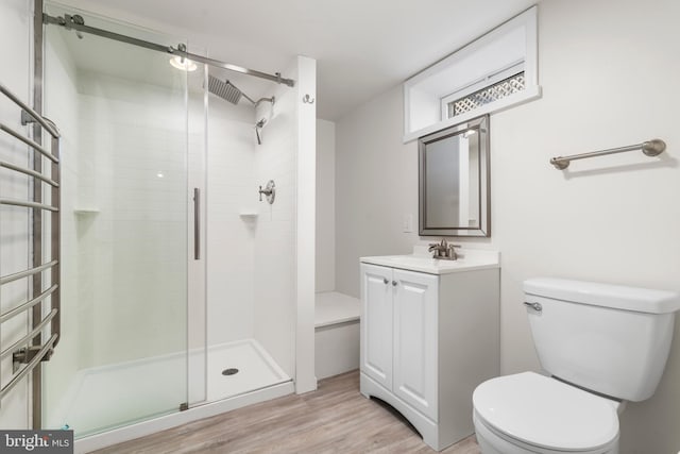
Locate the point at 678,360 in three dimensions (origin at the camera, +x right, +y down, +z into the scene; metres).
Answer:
(1.27, 0.50, 1.16)

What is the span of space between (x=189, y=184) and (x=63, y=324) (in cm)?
97

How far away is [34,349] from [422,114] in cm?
252

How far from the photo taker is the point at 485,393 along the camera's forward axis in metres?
1.13

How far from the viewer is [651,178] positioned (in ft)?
3.95

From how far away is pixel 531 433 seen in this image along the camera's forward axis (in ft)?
3.01

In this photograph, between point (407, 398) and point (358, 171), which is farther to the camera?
point (358, 171)

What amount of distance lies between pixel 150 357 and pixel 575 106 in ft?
8.28

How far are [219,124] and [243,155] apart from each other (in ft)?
1.05

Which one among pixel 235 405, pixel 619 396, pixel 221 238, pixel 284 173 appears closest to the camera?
pixel 619 396

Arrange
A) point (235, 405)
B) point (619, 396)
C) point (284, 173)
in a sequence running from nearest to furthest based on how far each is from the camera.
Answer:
point (619, 396) < point (235, 405) < point (284, 173)

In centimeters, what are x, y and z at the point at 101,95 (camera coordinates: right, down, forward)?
(-133, -74, 172)

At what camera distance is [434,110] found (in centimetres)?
234

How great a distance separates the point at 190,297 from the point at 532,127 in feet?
8.45

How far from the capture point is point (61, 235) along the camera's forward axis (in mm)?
1531

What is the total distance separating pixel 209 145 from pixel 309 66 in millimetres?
1151

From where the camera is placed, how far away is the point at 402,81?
2348mm

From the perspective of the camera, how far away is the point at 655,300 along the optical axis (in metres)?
1.04

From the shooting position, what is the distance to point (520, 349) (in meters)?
1.62

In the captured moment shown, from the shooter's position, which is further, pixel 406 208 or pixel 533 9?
pixel 406 208

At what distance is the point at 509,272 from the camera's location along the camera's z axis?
1.67 m

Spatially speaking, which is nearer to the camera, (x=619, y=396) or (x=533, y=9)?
(x=619, y=396)

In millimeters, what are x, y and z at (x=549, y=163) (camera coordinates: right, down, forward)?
(1034, -314, 1515)
